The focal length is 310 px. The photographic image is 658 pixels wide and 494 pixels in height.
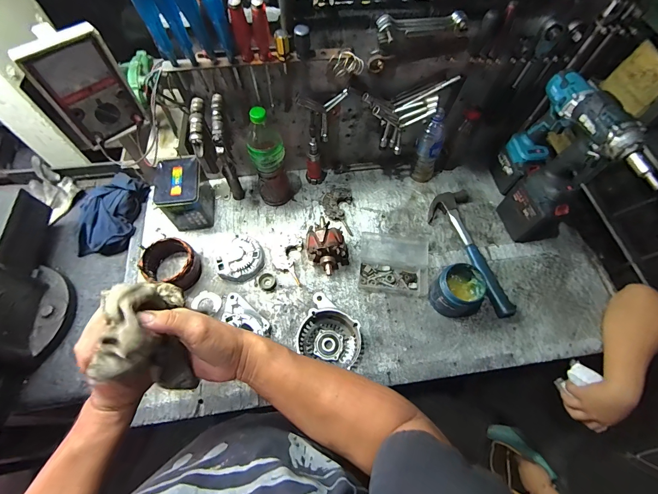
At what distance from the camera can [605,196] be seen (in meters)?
1.45

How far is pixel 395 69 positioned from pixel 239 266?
549 millimetres

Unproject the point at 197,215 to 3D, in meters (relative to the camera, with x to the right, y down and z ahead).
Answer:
(-0.319, -0.076, 0.753)

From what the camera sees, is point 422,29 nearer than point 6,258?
Yes

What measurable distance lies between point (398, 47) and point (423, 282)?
1.610ft

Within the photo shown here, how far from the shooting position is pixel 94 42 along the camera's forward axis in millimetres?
502

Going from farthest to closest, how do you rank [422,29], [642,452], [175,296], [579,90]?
[642,452]
[579,90]
[422,29]
[175,296]

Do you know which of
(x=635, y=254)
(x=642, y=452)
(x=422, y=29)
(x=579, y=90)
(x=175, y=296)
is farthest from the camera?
(x=635, y=254)

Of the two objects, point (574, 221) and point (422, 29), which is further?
point (574, 221)

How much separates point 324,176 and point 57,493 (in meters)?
0.77

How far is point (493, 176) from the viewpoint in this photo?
867mm

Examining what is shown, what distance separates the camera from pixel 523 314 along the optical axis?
72.5cm

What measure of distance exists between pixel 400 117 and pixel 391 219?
0.846 feet

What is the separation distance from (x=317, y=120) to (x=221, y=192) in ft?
1.09

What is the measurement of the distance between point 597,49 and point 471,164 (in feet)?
1.10

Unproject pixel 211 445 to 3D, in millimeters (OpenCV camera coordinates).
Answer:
(-141, 238, 373)

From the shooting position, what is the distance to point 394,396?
37.5cm

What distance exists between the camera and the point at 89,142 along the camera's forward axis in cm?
59.2

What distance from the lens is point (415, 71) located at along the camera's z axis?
2.165 ft

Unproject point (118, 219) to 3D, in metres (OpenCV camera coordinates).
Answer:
(-0.529, -0.069, 0.782)

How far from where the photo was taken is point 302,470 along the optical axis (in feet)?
1.10

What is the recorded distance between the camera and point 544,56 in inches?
25.12

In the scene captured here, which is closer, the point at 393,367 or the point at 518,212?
the point at 393,367
